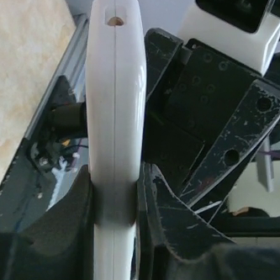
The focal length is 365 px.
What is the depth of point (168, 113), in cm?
22.5
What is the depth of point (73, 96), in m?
0.710
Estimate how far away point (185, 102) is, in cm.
21.9
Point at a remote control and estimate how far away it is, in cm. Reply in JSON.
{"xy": [116, 91], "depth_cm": 9.8}
